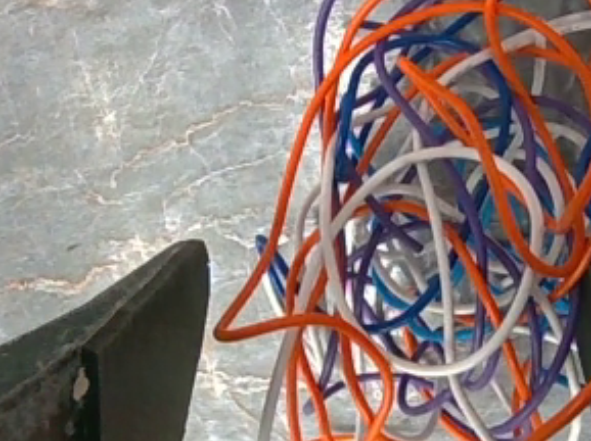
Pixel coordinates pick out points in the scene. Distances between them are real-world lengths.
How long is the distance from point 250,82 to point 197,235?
0.043 m

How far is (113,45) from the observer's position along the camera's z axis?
202 mm

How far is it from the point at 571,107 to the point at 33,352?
106 mm

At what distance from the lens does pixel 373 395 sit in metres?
0.194

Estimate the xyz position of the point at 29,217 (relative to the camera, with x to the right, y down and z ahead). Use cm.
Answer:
(-7.2, -0.1, 22.9)

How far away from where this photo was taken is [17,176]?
22.6 cm

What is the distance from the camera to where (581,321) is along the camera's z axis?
0.140m

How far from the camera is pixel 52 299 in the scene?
0.234 m

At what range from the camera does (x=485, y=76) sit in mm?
152

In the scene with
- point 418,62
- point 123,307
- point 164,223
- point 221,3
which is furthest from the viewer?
point 164,223

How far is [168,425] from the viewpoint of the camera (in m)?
0.131

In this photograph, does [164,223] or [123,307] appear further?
[164,223]

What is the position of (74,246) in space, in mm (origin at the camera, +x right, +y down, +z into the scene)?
(-59, 6, 225)

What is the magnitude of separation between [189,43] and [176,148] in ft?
0.086

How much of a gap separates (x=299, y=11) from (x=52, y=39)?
0.069m

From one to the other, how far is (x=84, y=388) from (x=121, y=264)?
0.415 feet

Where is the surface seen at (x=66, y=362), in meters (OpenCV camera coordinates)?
(-0.026, 0.016, 0.096)

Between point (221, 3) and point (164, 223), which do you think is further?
point (164, 223)

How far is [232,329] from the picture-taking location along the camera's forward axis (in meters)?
0.209

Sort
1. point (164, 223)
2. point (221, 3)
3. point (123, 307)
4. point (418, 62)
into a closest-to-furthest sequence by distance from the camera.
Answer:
point (123, 307), point (418, 62), point (221, 3), point (164, 223)

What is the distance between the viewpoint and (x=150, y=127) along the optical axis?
0.205 meters
